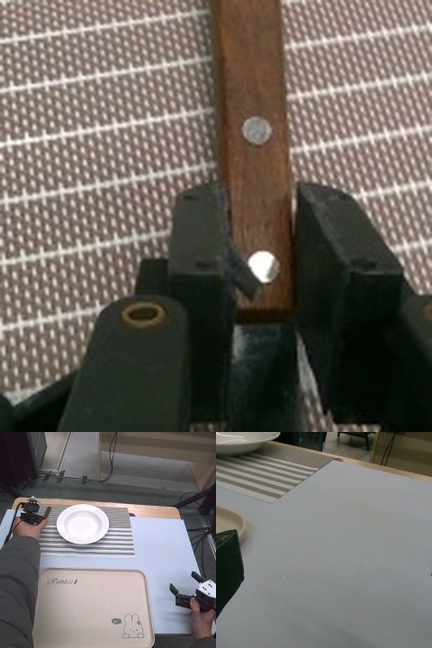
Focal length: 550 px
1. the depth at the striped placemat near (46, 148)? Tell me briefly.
Maybe 4.8 inches.
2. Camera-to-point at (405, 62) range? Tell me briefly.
About 5.3 inches from the camera.
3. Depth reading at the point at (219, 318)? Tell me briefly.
It's about 3.0 inches away.
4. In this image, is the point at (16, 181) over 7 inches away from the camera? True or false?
False.
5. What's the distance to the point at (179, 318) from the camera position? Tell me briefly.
Estimated at 2.8 inches.
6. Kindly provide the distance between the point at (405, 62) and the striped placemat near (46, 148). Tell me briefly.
Just about 3.4 inches.
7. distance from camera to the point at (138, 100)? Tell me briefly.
It's roughly 5.0 inches from the lens.
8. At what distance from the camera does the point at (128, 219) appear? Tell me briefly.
Estimated at 4.6 inches.
